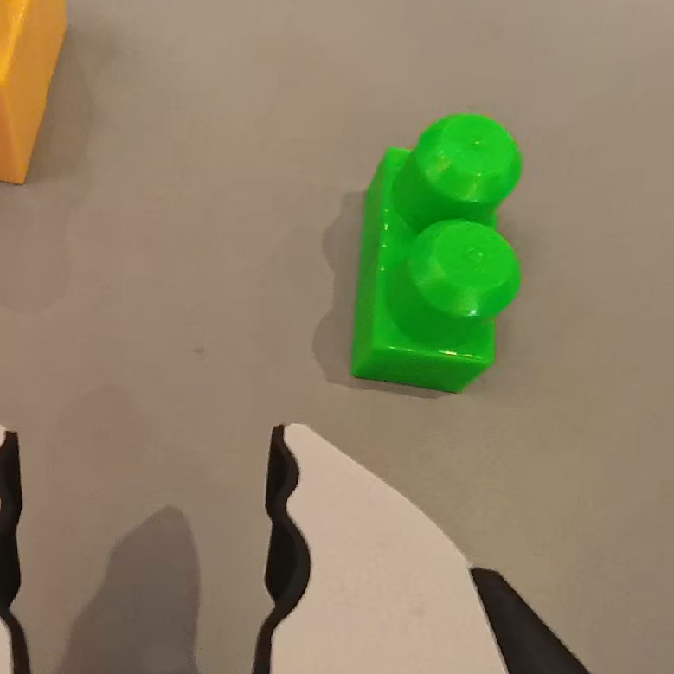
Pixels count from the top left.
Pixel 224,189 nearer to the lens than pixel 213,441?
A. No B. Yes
A

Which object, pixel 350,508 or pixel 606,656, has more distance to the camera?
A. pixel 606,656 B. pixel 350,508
A

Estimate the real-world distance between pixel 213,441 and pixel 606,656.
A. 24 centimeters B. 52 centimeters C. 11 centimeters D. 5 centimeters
C

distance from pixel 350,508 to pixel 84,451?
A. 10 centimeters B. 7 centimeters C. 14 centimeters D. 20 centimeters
A

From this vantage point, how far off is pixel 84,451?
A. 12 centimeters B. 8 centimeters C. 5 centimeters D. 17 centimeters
D

